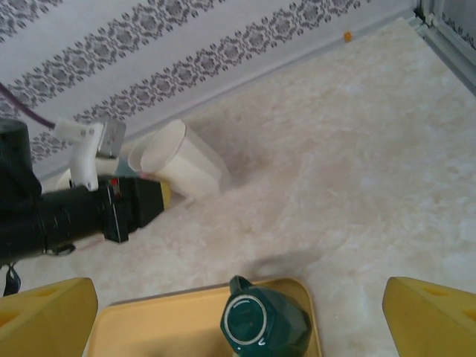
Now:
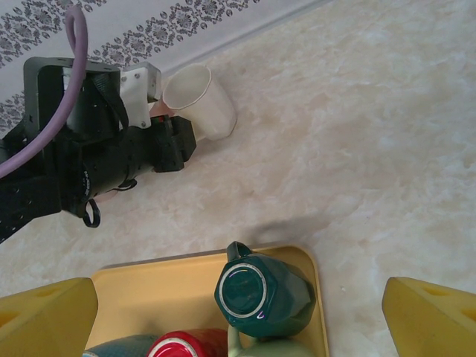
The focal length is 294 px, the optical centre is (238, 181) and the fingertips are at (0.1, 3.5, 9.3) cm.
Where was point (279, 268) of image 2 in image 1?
[277, 298]
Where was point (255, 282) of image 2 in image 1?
[256, 312]
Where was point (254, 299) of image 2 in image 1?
[256, 327]
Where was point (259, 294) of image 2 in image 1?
[260, 323]
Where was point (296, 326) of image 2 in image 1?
[294, 353]
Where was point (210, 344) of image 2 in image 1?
out of view
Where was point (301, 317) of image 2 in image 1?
[299, 345]
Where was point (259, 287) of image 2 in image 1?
[259, 316]
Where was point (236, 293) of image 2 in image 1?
[239, 322]
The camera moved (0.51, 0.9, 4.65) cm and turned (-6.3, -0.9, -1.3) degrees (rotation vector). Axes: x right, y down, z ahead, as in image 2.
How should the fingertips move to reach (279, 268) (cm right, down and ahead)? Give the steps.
Match in image 1: (277, 298)
Lens distortion: small
With the camera's turn undone = (277, 298) rotated by (6.3, 0.9, 1.3) degrees = (278, 263)
Disparity in y = 263 - 268 = -5 px, too small to triangulate
Estimated depth: about 27.5 cm
Right of the camera = (x - centre x) * depth / focal length = (279 - 238) * 27.5 / 294 = 3.8 cm
Down from the camera = (y - centre y) * depth / focal length = (268 - 181) * 27.5 / 294 = 8.1 cm
Offset = (right, down, depth) - fingertips = (3.8, 8.1, 27.5) - (0.1, 3.5, 9.3) = (3.7, 4.6, 18.2) cm
Between the fingers? no
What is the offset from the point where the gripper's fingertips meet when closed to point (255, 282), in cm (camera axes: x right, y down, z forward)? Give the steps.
Match in image 1: (256, 312)
Lens distortion: small
With the camera's turn undone = (256, 312) rotated by (6.3, 0.9, 1.3) degrees = (257, 275)
Disparity in y = 275 - 282 = -7 px, too small to triangulate
Estimated depth: about 25.9 cm
Right of the camera = (x - centre x) * depth / focal length = (255 - 238) * 25.9 / 294 = 1.5 cm
Down from the camera = (y - centre y) * depth / focal length = (282 - 181) * 25.9 / 294 = 8.9 cm
Offset = (right, down, depth) - fingertips = (1.5, 8.9, 25.9) - (0.1, 3.5, 9.3) = (1.4, 5.4, 16.6) cm
Between the fingers? no
